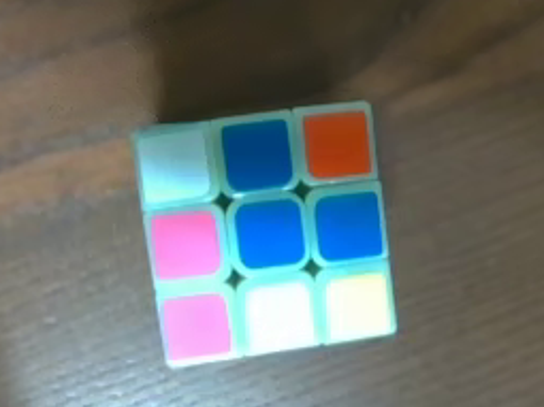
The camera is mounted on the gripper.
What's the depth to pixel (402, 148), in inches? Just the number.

8.6

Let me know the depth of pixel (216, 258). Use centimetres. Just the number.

16.0

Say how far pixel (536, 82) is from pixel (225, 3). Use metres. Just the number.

0.102

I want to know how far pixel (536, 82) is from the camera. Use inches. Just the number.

8.7

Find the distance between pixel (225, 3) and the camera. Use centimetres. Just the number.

21.3

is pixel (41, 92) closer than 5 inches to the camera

no

